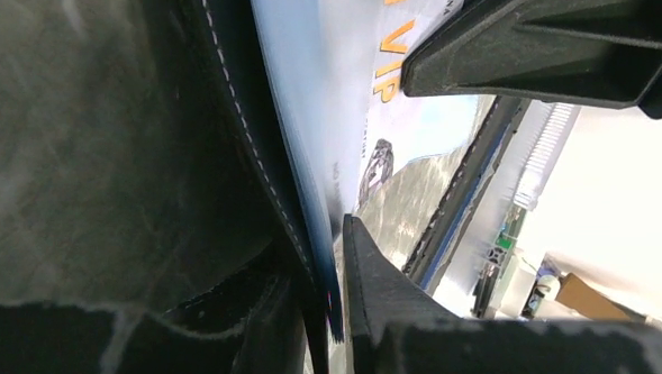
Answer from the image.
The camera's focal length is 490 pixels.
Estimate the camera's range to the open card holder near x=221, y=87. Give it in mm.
Relative to the camera, the open card holder near x=221, y=87 sits at a depth of 81 mm.
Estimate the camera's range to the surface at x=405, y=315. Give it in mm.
Relative to the camera, the surface at x=405, y=315 sits at a depth of 75 mm.
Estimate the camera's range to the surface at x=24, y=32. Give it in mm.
Relative to the camera, the surface at x=24, y=32 sits at a depth of 63 mm.
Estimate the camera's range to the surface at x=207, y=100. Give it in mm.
Relative to the camera, the surface at x=207, y=100 sits at a depth of 96 mm.
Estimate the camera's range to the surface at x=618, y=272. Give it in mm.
Relative to the camera, the surface at x=618, y=272 sits at a depth of 2078 mm.
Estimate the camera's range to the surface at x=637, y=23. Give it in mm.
Relative to the camera, the surface at x=637, y=23 sits at a depth of 142 mm.
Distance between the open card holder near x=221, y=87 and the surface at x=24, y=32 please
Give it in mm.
The surface at x=24, y=32 lies at a distance from the open card holder near x=221, y=87 of about 29 mm.
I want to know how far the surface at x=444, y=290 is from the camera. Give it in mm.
From the look of it, the surface at x=444, y=290 is 461 mm from the camera.
